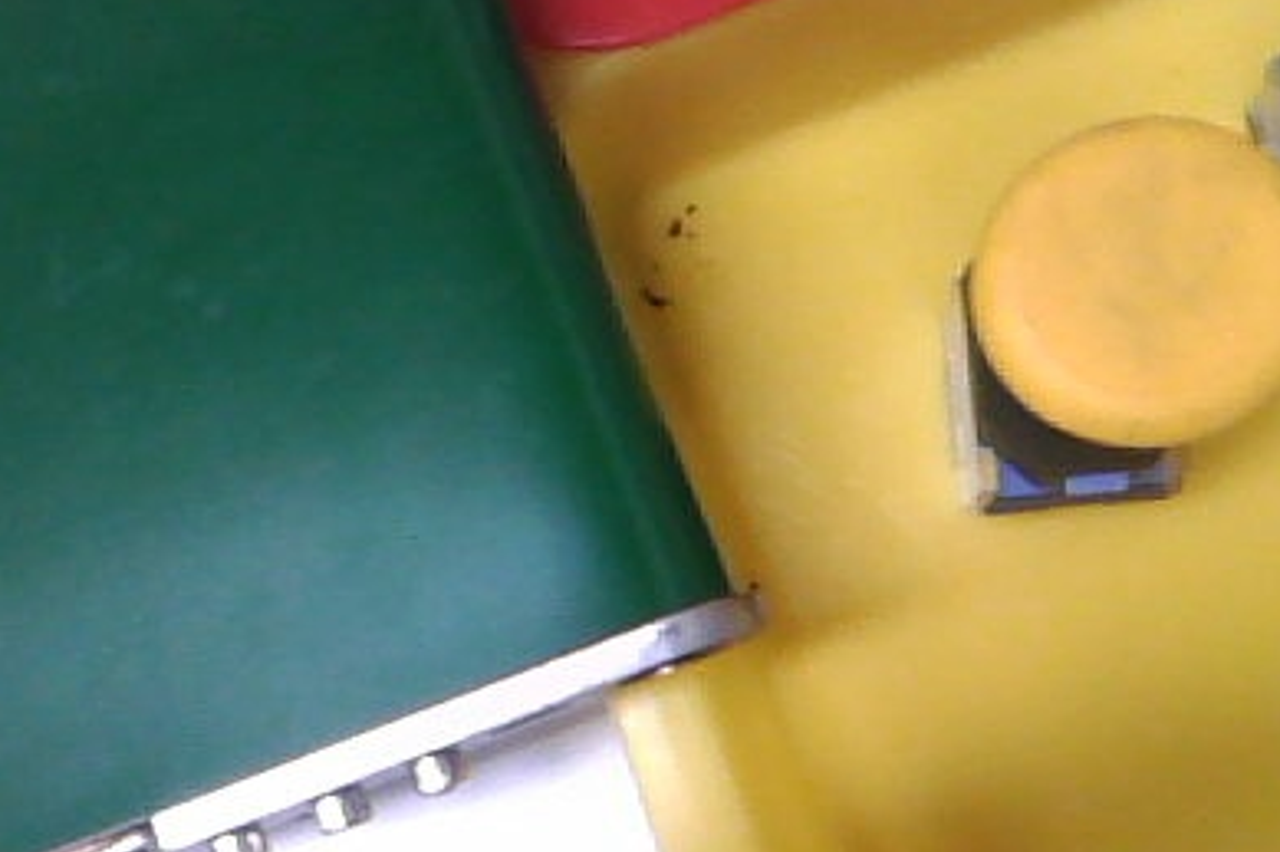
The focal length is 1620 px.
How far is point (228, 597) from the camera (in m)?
0.208
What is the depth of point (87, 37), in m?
0.219
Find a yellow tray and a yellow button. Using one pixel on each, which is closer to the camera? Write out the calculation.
Yellow tray: at (1173, 784), depth ≈ 25.1 cm
Yellow button: at (1150, 268), depth ≈ 18.5 cm
Depths: 18.5 < 25.1
Answer: yellow button
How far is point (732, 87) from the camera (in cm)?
25.7
